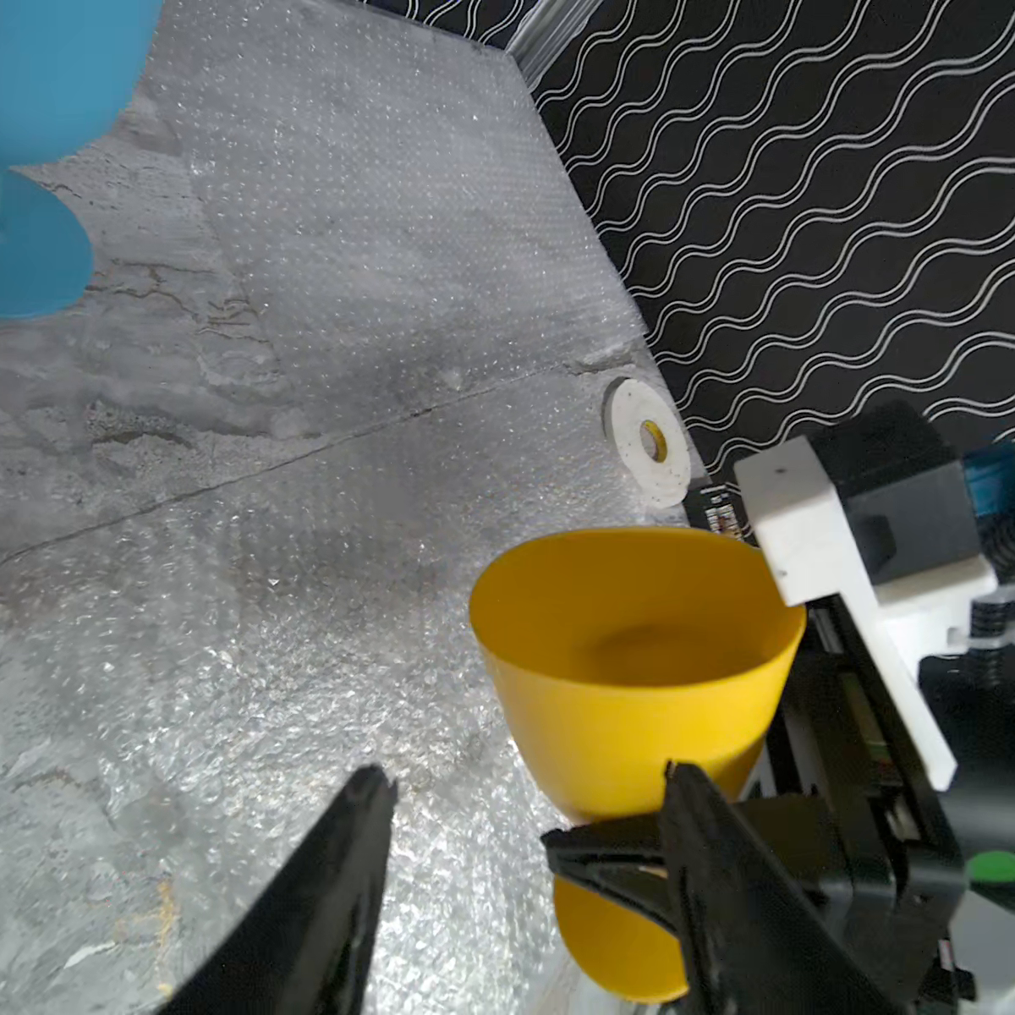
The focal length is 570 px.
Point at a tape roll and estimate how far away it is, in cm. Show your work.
Position in the image: (643, 428)
Edge pixels: (617, 381), (683, 496)
Apparent size = √((683 − 617)² + (496 − 381)²) = 133 px
True size ≈ 12.6 cm
Distance = focal length × true size / apparent size = 570 × 12.6 / 133 = 54.0 cm
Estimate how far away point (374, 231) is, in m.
0.409
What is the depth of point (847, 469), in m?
0.146
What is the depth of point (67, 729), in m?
0.222
